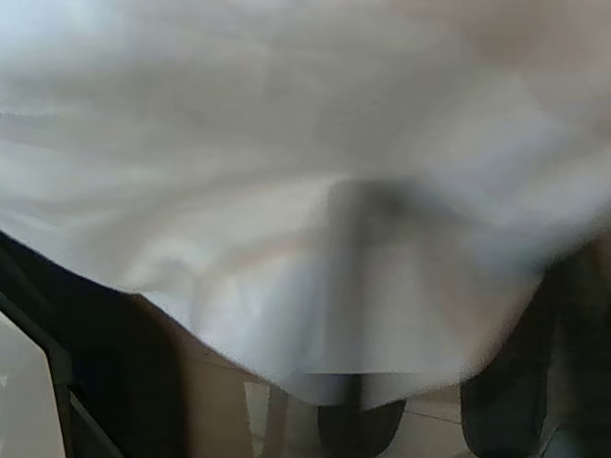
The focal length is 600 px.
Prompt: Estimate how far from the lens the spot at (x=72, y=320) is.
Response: about 44.8 centimetres

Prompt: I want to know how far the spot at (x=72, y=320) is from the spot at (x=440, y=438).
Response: about 36.6 centimetres

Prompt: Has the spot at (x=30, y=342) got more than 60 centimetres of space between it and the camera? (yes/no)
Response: no

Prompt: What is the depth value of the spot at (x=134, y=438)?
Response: about 46.3 centimetres

